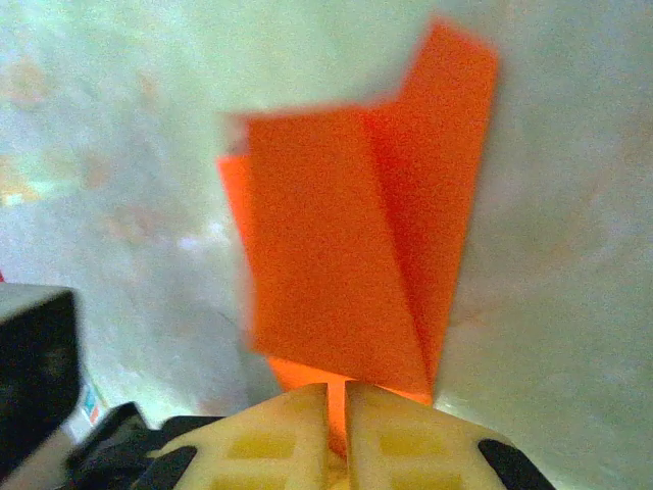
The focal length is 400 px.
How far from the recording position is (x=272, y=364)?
0.137 m

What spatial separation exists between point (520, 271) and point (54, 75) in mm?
223

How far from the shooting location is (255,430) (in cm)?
7.1

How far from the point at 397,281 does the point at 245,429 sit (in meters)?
0.040

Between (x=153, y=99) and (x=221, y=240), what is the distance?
0.055 m

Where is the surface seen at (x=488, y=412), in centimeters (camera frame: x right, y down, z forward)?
(3.5, 3.7, 8.7)

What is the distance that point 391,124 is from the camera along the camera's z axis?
7.8cm

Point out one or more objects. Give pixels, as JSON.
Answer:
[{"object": "paper", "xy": [337, 256]}]

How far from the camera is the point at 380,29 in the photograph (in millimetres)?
76

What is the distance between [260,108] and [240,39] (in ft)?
0.059

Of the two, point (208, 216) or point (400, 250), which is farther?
point (208, 216)

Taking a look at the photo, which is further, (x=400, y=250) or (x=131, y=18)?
(x=131, y=18)

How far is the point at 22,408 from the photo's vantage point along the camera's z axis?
0.105 m

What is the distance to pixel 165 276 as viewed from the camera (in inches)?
6.95

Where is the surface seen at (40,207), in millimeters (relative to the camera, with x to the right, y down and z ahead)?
(-210, -28, 285)

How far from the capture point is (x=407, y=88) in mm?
76

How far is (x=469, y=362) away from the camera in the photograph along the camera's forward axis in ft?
0.283

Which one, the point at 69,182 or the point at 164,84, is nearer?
the point at 164,84
